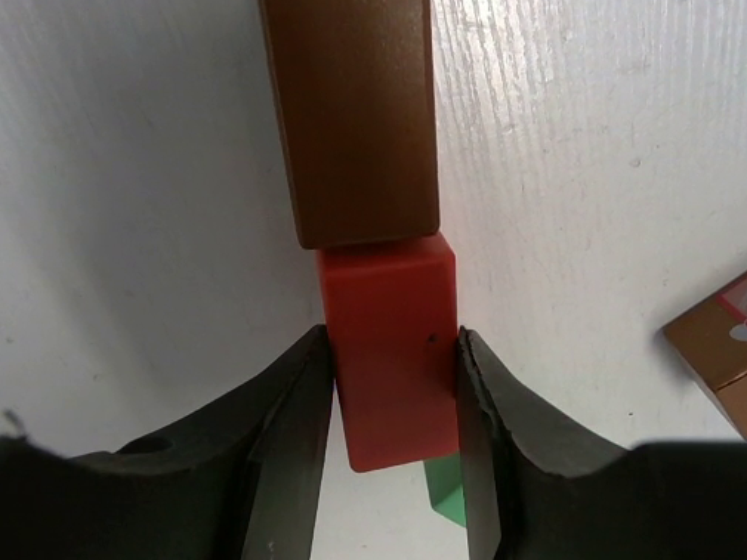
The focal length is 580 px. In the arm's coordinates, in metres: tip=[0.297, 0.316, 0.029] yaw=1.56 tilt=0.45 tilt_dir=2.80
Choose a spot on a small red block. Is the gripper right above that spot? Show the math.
Small red block: pixel (388, 293)
Going straight down, the gripper lands at: (395, 340)
Gap right in the picture ≈ -0.003 m
Gap up in the picture ≈ 0.022 m
Picture right, in the arm's axes = (cos(yaw), sin(yaw)) = (cos(1.56), sin(1.56)) = (0.011, 1.000)
Picture up, in the arm's axes = (-sin(yaw), cos(yaw)) = (-1.000, 0.011)
Move = gap right * picture right + gap up * picture up = -0.003 * (0.011, 1.000) + 0.022 * (-1.000, 0.011) = (-0.022, -0.003) m
Goal = tip + move = (0.297, 0.316) + (-0.022, -0.003) = (0.275, 0.313) m
Length of the move = sqrt((-0.022)^2 + (-0.003)^2) = 0.022 m
Lined up (within 0.02 m)? 0.022 >= 0.02, so no
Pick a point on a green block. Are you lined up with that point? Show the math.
Green block: pixel (444, 475)
Going straight down, the gripper lands at: (395, 340)
Gap right in the picture ≈ 0.013 m
Gap up in the picture ≈ -0.044 m
Picture right, in the arm's axes = (cos(yaw), sin(yaw)) = (cos(1.56), sin(1.56)) = (0.011, 1.000)
Picture up, in the arm's axes = (-sin(yaw), cos(yaw)) = (-1.000, 0.011)
Move = gap right * picture right + gap up * picture up = 0.013 * (0.011, 1.000) + (-0.044) * (-1.000, 0.011) = (0.044, 0.013) m
Goal = tip + move = (0.297, 0.316) + (0.044, 0.013) = (0.341, 0.329) m
Length of the move = sqrt(0.044^2 + 0.013^2) = 0.046 m
Lined up (within 0.02 m)? 0.046 >= 0.02, so no
